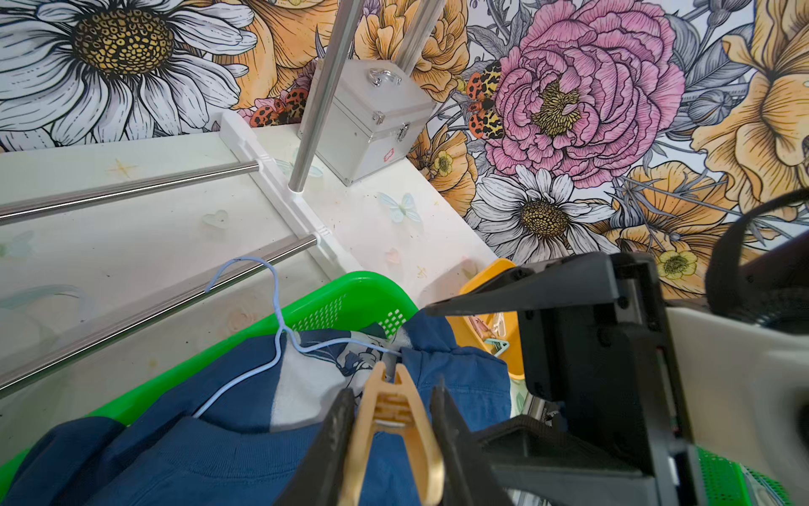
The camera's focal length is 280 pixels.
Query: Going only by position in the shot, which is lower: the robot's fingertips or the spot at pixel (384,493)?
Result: the spot at pixel (384,493)
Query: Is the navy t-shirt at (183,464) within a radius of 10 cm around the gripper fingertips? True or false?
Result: false
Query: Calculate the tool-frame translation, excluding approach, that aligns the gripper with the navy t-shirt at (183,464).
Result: left: 0.134 m / down: 0.108 m
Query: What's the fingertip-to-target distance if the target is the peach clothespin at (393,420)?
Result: 0.006 m
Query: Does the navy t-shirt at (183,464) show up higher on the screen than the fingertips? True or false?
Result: false
